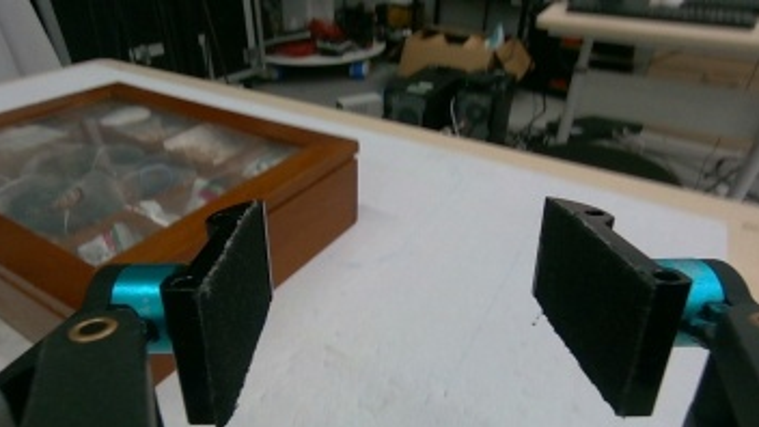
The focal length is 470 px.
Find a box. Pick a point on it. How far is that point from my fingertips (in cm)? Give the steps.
Where the fingertips would meet: pixel (403, 285), depth ~ 11.2 cm
Box: pixel (438, 48), depth ~ 245.4 cm
Forward = object depth - fingertip depth = 245.4 - 11.2 = 234.2 cm
Right of the fingertips ~ 37.3 cm
Down from the fingertips ~ -110.6 cm
Total distance = sqrt(forward**2 + right**2 + down**2) = sqrt(234.2**2 + 37.3**2 + (-110.6)**2) = 261.7 cm
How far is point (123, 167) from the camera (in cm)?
29.9
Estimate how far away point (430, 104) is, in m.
1.625
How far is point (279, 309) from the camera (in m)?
0.271
